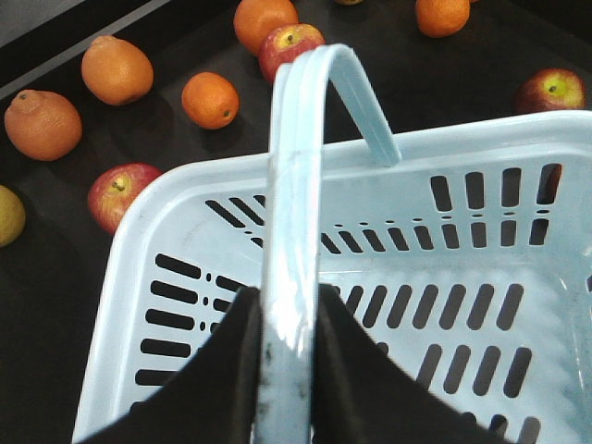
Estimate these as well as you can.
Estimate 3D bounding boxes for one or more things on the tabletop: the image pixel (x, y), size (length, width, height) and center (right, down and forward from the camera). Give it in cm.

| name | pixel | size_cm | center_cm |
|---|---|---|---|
| orange fruit | [210, 100] | [6.3, 6.0, 6.6] | [-10.7, -14.8, 59.3] |

